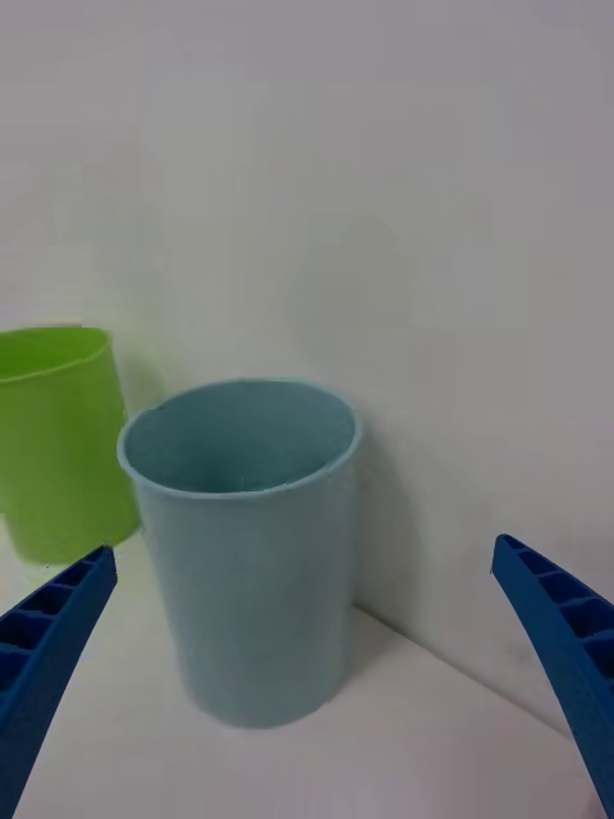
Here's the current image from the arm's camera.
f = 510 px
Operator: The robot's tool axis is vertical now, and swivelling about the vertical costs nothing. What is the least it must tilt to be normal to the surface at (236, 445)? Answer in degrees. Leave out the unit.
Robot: 87
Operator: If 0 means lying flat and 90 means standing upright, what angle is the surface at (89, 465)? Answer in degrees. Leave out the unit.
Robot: 90
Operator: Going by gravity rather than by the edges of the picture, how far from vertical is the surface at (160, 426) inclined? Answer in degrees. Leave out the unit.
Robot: 6
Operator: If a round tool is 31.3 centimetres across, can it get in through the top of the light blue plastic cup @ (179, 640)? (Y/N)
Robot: N
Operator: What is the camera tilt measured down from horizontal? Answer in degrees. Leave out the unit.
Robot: 26
